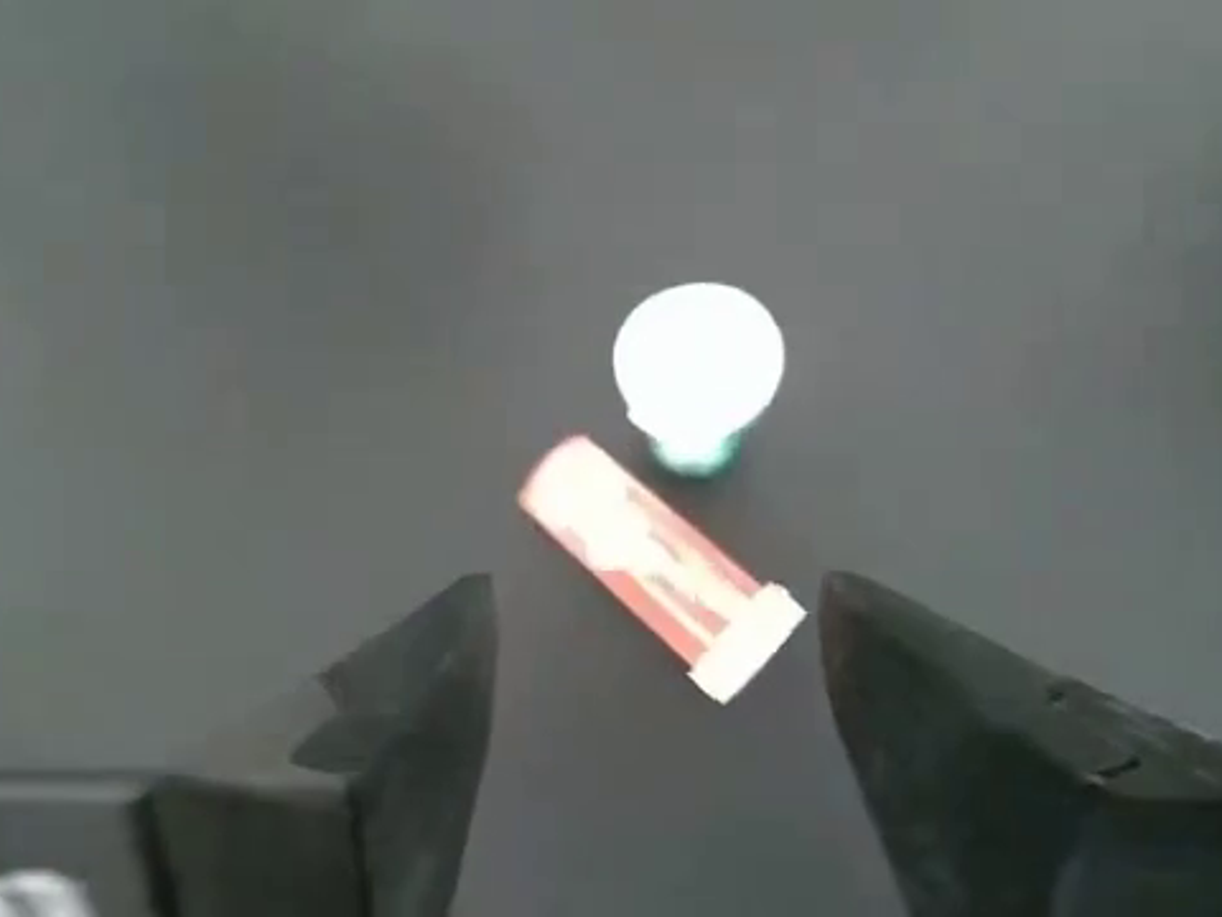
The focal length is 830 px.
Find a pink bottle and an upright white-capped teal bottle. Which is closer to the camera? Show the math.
Pink bottle: at (647, 566), depth: about 18.1 cm
Upright white-capped teal bottle: at (698, 370), depth: about 14.1 cm
Comparison: 14.1 < 18.1
Closer: upright white-capped teal bottle
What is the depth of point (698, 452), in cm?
18.0
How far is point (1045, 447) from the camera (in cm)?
19.3
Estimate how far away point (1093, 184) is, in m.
0.20
